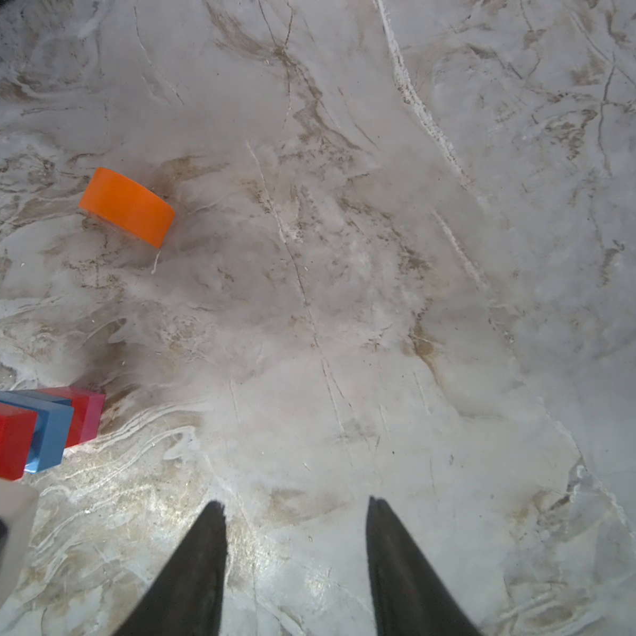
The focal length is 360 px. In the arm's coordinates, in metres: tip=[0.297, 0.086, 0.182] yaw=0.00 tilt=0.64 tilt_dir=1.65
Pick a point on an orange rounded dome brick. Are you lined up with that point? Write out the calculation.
Orange rounded dome brick: pixel (117, 200)
Going straight down, the gripper lands at: (314, 432)
Offset right in the picture ~ -0.140 m
Offset up in the picture ~ 0.152 m
Picture right, in the arm's axes = (cos(yaw), sin(yaw)) = (cos(0.00), sin(0.00)) = (1.000, 0.000)
Picture up, in the arm's axes = (-sin(yaw), cos(yaw)) = (0.000, 1.000)
Move = offset right * picture right + offset up * picture up = -0.140 * (1.000, 0.000) + 0.152 * (0.000, 1.000) = (-0.140, 0.152) m
Goal = tip + move = (0.297, 0.086) + (-0.140, 0.152) = (0.157, 0.238) m
Distance to move = sqrt((-0.140)**2 + 0.152**2) = 0.207 m
Lined up (within 0.02 m)? 0.207 >= 0.02, so no
